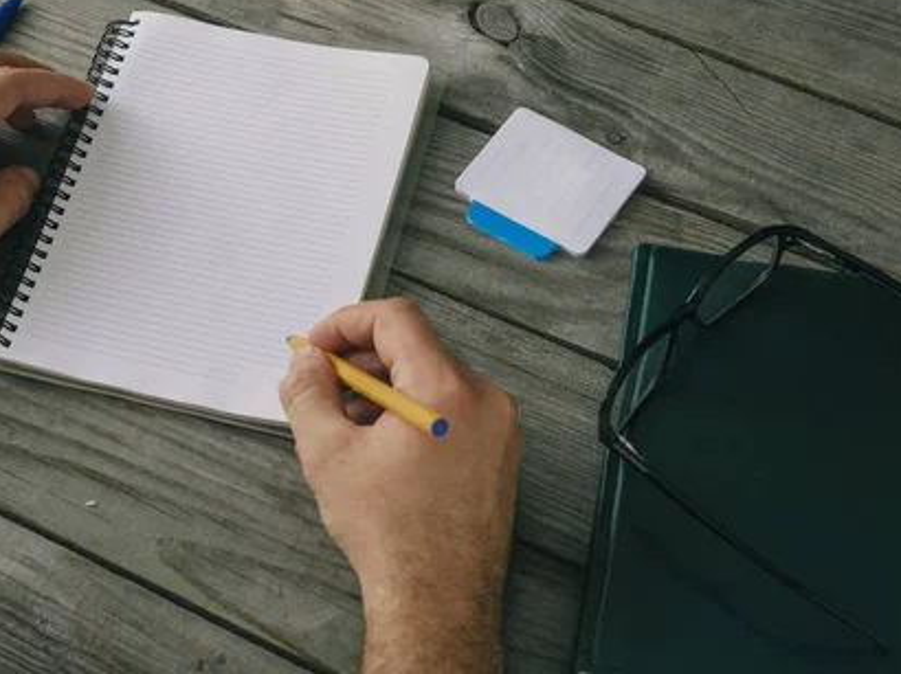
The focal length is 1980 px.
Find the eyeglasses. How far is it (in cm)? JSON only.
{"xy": [706, 315], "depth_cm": 96.3}
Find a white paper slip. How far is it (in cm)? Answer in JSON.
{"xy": [550, 181], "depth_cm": 103.1}
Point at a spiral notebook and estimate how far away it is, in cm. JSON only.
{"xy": [207, 216], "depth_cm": 102.5}
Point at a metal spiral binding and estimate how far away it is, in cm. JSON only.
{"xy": [53, 194], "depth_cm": 103.7}
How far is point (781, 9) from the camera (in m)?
1.087
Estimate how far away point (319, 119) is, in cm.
104.8
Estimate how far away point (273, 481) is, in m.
0.964
